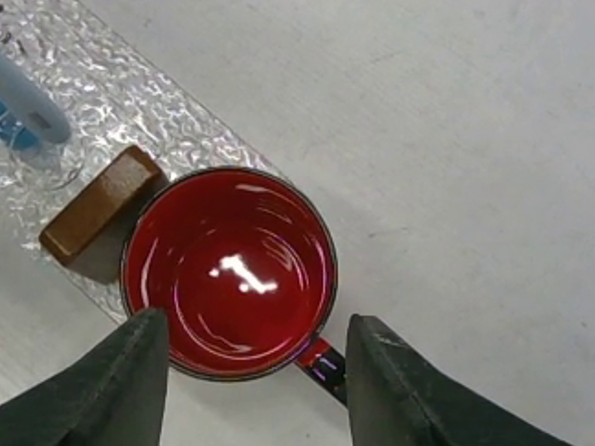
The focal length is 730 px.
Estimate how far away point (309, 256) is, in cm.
31.2
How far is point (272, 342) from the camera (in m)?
0.360
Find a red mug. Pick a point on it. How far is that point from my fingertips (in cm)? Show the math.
Where the fingertips would meet: pixel (253, 330), depth ≈ 14.9 cm
Red mug: pixel (232, 252), depth ≈ 36.2 cm
Forward = object depth - fingertip depth = 36.2 - 14.9 = 21.3 cm
Right of the fingertips ≈ -1.5 cm
Down from the fingertips ≈ -1.2 cm
Straight-line distance = sqrt(forward^2 + right^2 + down^2) = sqrt(21.3^2 + (-1.5)^2 + (-1.2)^2) = 21.4 cm
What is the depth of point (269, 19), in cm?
41.0
